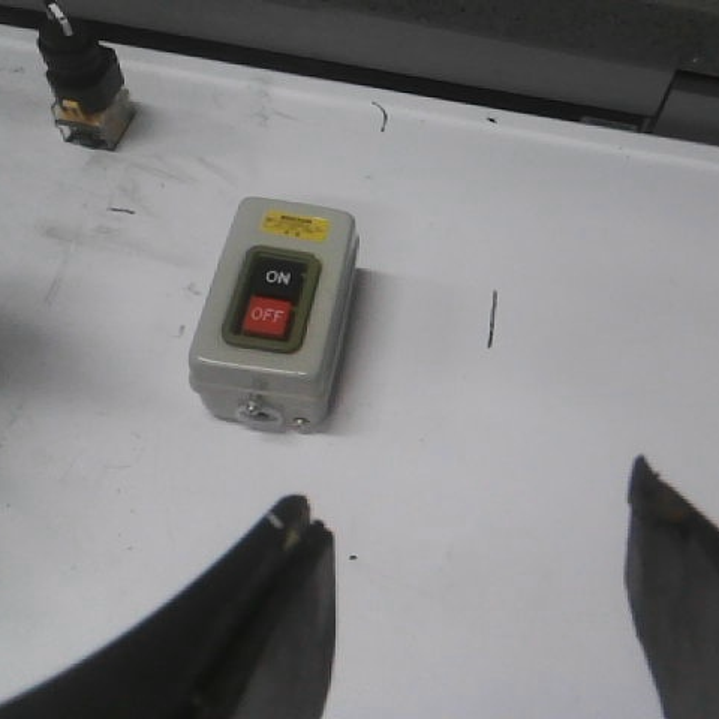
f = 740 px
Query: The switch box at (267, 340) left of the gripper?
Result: yes
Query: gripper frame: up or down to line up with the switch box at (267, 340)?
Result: down
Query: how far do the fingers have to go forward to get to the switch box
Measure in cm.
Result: 18.9 cm
